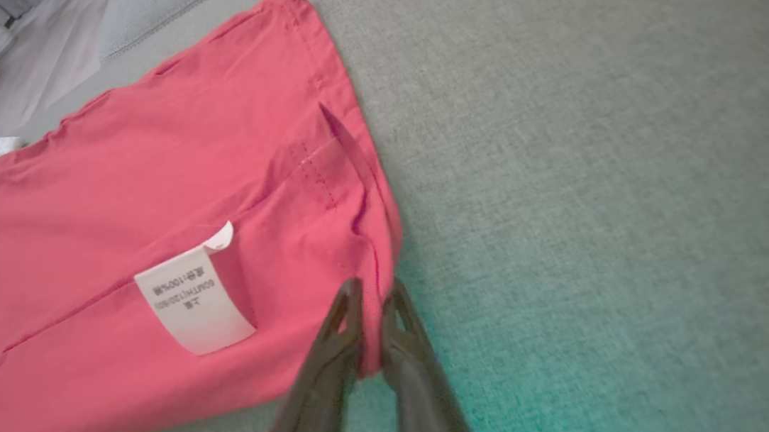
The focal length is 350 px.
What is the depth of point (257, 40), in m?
0.20
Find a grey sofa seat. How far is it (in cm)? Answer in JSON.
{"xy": [591, 105], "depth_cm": 12.8}
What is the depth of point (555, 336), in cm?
10.5
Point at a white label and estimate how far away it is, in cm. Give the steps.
Pixel: (181, 287)
Edge pixels: (183, 253), (234, 343)
Size in the image = √((234 - 183)² + (343 - 253)²) = 103 px
Actual size ≈ 3.5 cm
Distance from the camera = focal length × actual size / size in the image = 350 × 3.5 / 103 = 11.9 cm
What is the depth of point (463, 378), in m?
0.11
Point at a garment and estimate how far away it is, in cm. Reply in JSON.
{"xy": [55, 372], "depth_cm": 14.9}
